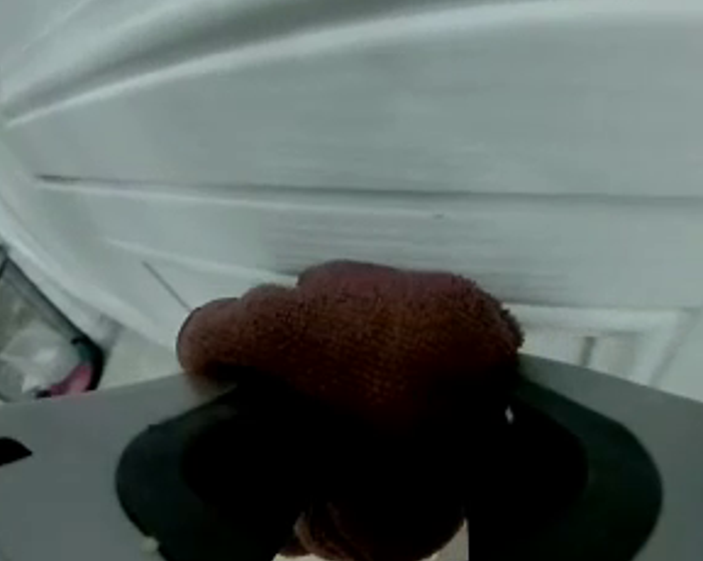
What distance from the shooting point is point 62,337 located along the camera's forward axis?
0.64m

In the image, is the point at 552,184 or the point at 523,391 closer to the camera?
the point at 552,184

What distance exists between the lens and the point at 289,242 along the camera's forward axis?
0.09 metres

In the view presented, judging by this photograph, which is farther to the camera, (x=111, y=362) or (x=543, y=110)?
(x=111, y=362)

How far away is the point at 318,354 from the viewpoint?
0.09 metres

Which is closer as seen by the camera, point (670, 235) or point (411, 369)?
point (670, 235)

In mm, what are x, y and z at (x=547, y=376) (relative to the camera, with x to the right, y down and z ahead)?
(49, 27, 90)

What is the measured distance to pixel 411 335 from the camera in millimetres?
92

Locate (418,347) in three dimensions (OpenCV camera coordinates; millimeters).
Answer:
(16, 16, 92)

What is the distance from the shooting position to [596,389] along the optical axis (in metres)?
0.08

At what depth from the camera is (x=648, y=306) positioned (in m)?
0.07

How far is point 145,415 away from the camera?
7.8cm

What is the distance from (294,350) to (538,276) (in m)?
0.06

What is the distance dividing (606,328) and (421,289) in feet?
0.15

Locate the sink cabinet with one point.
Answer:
(523, 32)

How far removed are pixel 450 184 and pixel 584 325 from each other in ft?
0.16

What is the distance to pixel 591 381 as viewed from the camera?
8.6cm

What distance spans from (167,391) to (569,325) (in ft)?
0.32
